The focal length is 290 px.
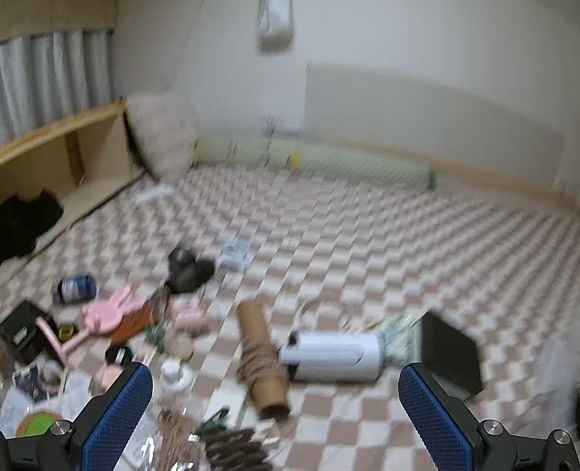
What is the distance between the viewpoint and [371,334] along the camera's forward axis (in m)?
0.359

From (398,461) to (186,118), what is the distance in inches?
46.08

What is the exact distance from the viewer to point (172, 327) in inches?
16.45

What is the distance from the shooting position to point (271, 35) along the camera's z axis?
2.786 ft

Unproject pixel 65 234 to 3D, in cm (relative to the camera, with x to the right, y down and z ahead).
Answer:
(-60.7, -3.0, 62.9)

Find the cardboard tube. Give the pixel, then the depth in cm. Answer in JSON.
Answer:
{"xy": [262, 358], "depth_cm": 33.8}

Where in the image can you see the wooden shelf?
(37,154)

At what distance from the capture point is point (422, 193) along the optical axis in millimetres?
938

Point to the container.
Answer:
(568, 382)

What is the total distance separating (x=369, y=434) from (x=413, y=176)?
0.892 metres

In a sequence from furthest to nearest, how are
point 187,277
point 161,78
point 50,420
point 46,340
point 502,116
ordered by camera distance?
point 161,78 > point 502,116 > point 187,277 > point 46,340 > point 50,420

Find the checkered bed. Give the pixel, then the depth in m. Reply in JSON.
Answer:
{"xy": [369, 249], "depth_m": 0.643}

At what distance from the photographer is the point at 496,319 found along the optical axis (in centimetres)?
44.7

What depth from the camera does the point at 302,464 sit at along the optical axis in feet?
0.831

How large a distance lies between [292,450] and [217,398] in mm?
113

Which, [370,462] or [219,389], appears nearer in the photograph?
[370,462]

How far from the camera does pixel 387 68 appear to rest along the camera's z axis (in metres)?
0.905

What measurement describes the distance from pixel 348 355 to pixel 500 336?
0.326 metres

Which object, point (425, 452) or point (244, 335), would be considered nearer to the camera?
point (425, 452)

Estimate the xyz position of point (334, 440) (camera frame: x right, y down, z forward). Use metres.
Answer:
(0.057, 0.238, 0.280)

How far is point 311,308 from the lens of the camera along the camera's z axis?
1.575 feet
